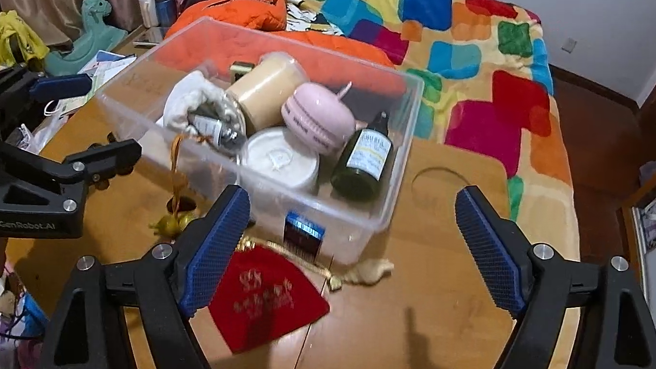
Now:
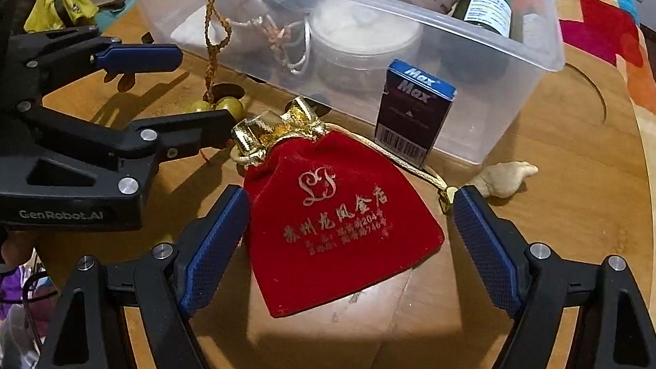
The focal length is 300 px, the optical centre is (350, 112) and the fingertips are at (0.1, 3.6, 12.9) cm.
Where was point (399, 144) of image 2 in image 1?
[298, 250]
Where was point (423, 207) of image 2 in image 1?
[314, 290]
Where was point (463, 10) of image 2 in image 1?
[349, 153]
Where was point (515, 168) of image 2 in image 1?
[377, 266]
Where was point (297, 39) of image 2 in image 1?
[231, 175]
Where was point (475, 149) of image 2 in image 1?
[350, 253]
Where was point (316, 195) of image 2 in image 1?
[250, 286]
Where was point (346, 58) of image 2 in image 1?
[264, 189]
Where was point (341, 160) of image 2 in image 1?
[263, 264]
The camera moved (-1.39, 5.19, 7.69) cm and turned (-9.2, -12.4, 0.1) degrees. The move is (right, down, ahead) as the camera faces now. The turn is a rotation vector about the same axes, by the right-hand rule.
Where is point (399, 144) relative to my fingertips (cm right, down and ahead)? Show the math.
Match in image 1: (298, 250)
Lens distortion: too large to triangulate
Depth by eye ≈ 12.9 cm
Right of the camera = (x - centre x) * depth / focal length = (399 - 350) * 12.9 / 300 = 2.1 cm
Down from the camera = (y - centre y) * depth / focal length = (144 - 112) * 12.9 / 300 = 1.4 cm
Offset = (right, down, depth) - fingertips = (2.1, 1.4, 12.9) - (0.1, 3.6, 12.9) = (2.0, -2.2, 0.0) cm
If I closed now, would that point be between the fingertips? no
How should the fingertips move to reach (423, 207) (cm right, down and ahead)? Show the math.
Match in image 1: (314, 290)
Lens distortion: too large to triangulate
Depth by eye ≈ 11.5 cm
Right of the camera ≈ 3.0 cm
Down from the camera ≈ 3.9 cm
Offset = (right, down, depth) - fingertips = (3.0, 3.9, 11.5) - (0.1, 3.6, 12.9) = (2.9, 0.3, -1.4) cm
If I closed now, would that point be between the fingertips? maybe
